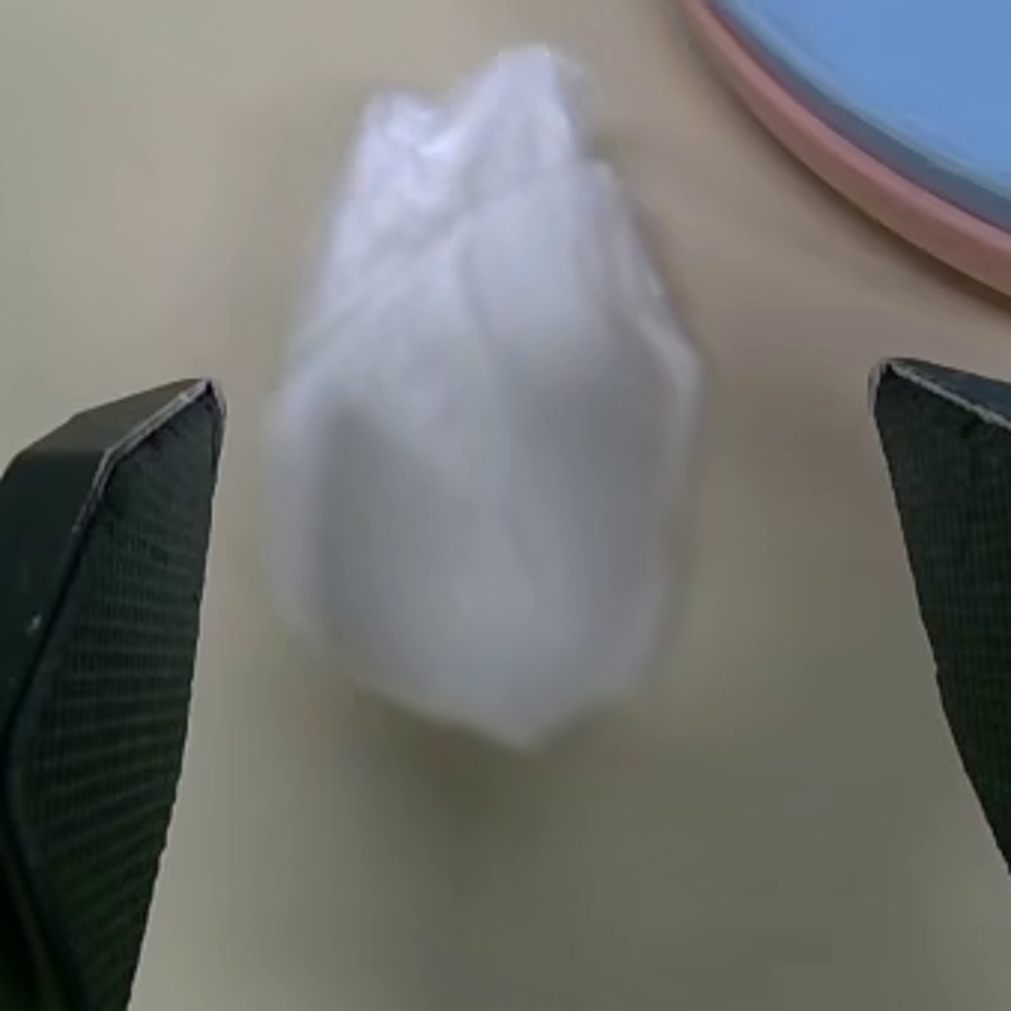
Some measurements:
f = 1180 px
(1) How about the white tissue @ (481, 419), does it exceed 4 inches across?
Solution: No.
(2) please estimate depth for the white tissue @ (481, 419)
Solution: 13.5 centimetres.
